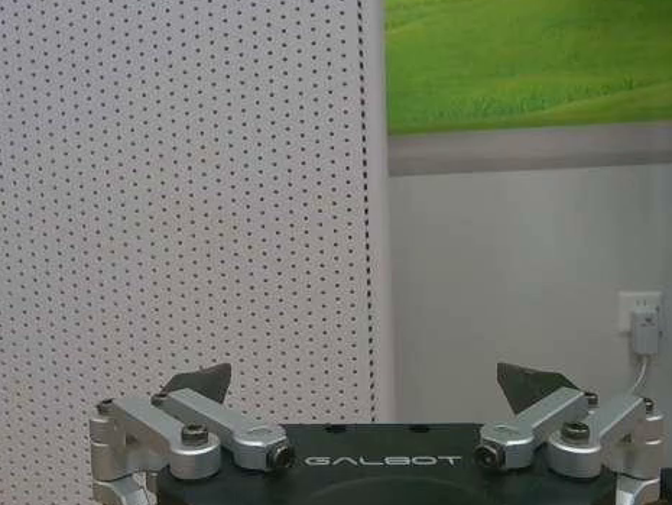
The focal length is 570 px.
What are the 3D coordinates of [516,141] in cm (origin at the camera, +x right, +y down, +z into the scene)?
(37.0, -22.8, 115.9)

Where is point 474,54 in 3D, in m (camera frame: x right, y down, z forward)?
(0.283, -0.405, 1.151)

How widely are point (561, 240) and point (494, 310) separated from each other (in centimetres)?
19.8

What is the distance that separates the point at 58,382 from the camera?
0.722m

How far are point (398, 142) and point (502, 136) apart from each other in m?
0.213

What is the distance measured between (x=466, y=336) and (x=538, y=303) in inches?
6.50

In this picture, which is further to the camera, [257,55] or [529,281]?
[529,281]

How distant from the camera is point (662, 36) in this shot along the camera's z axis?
1.111 meters

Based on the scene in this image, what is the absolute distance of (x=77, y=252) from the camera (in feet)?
2.306

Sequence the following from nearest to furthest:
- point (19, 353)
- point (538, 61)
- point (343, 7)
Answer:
1. point (343, 7)
2. point (19, 353)
3. point (538, 61)

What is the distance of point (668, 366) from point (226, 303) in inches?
38.15

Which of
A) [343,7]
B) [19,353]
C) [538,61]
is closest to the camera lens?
[343,7]

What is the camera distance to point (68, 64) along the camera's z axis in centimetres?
68.0

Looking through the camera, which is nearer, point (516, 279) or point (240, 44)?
point (240, 44)

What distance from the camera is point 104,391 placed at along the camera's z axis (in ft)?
2.334

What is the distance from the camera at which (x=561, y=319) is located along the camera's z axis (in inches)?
46.65

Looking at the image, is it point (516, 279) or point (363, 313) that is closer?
point (363, 313)

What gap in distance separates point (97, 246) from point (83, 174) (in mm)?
90

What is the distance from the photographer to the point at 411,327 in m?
1.220

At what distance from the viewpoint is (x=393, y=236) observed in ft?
3.934

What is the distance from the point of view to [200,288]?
0.693 meters

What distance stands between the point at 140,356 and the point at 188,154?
258 millimetres

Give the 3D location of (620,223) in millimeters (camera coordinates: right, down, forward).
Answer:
(582, -59, 1154)
